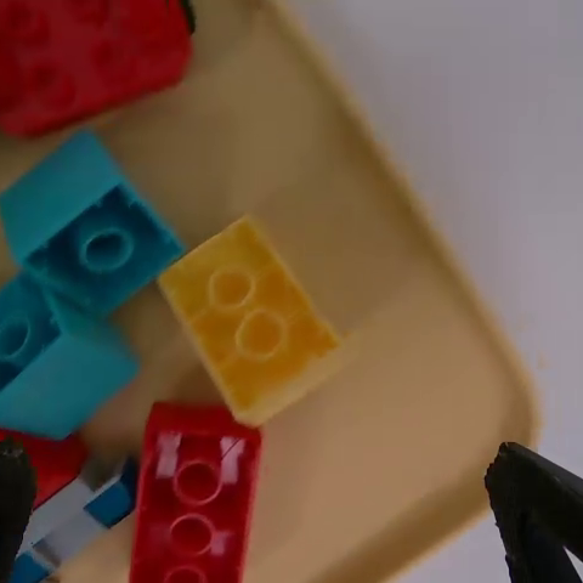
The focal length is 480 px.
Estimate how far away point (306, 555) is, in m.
0.161
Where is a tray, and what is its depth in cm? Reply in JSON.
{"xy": [374, 464], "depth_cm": 15.8}
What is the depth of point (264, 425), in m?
0.154
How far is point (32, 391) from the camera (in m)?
0.118
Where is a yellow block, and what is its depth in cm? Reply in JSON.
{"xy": [264, 343], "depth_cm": 12.3}
